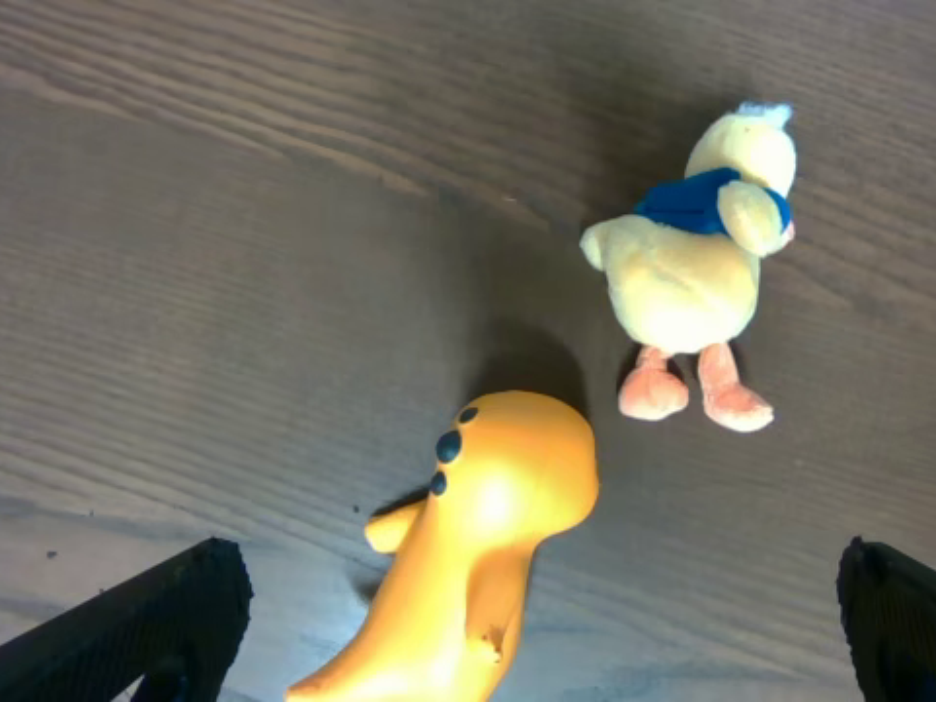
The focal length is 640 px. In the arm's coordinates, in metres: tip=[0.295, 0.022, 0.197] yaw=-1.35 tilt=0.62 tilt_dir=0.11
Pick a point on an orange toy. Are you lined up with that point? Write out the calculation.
Orange toy: pixel (429, 652)
Spot straight below the gripper: (505, 502)
Error right in the picture ≈ -0.027 m
Error up in the picture ≈ -0.051 m
Picture right, in the arm's axes = (cos(yaw), sin(yaw)) = (cos(-1.35), sin(-1.35)) = (0.219, -0.976)
Picture up, in the arm's axes = (-sin(yaw), cos(yaw)) = (0.976, 0.219)
Move = error right * picture right + error up * picture up = -0.027 * (0.219, -0.976) + (-0.051) * (0.976, 0.219) = (-0.056, 0.015) m
Goal = tip + move = (0.295, 0.022) + (-0.056, 0.015) = (0.239, 0.037) m
Distance to move = sqrt((-0.056)^2 + 0.015^2) = 0.058 m
Lined up (within 0.02 m)? 0.058 >= 0.02, so no
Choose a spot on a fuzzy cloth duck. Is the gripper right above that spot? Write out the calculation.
Fuzzy cloth duck: pixel (677, 252)
Spot straight below the gripper: (505, 502)
Error right in the picture ≈ 0.067 m
Error up in the picture ≈ 0.098 m
Picture right, in the arm's axes = (cos(yaw), sin(yaw)) = (cos(-1.35), sin(-1.35)) = (0.219, -0.976)
Picture up, in the arm's axes = (-sin(yaw), cos(yaw)) = (0.976, 0.219)
Move = error right * picture right + error up * picture up = 0.067 * (0.219, -0.976) + 0.098 * (0.976, 0.219) = (0.110, -0.044) m
Goal = tip + move = (0.295, 0.022) + (0.110, -0.044) = (0.405, -0.022) m
Distance to move = sqrt(0.110^2 + (-0.044)^2) = 0.118 m
Lined up (within 0.02 m)? 0.118 >= 0.02, so no
